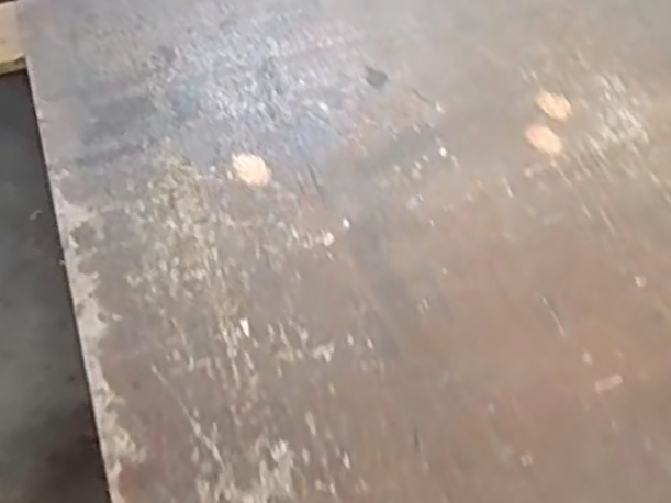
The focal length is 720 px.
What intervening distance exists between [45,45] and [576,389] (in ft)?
2.410

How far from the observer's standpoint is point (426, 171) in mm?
825

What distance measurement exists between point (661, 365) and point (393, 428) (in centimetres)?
28.2

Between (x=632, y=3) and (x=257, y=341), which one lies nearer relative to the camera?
(x=257, y=341)

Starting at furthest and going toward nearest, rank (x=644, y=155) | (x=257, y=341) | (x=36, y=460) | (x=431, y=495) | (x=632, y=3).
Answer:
(x=36, y=460) > (x=632, y=3) > (x=644, y=155) > (x=257, y=341) > (x=431, y=495)

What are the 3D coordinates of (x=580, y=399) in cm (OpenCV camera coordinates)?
(24.0, 14.4, 69.6)

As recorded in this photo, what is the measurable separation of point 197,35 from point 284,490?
566 mm

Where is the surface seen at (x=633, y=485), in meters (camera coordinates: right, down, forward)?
(0.275, 0.215, 0.658)

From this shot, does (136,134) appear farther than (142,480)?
Yes

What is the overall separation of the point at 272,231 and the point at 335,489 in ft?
0.902

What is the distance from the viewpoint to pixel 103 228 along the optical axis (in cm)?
78.0

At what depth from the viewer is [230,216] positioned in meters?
0.791

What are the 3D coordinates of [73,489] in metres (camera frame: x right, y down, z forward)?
(-0.491, 0.445, 1.414)

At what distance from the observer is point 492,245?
77.8cm

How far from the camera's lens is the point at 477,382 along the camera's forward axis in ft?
2.322

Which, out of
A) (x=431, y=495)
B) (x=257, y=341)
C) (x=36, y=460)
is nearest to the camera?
(x=431, y=495)

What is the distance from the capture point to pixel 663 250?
773mm

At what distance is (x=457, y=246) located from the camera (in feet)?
2.554

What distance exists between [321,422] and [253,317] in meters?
0.128

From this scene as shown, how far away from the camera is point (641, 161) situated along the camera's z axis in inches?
32.53

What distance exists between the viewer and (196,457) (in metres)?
0.669

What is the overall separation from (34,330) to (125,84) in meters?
0.841

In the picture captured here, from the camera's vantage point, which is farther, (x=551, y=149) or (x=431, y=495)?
(x=551, y=149)
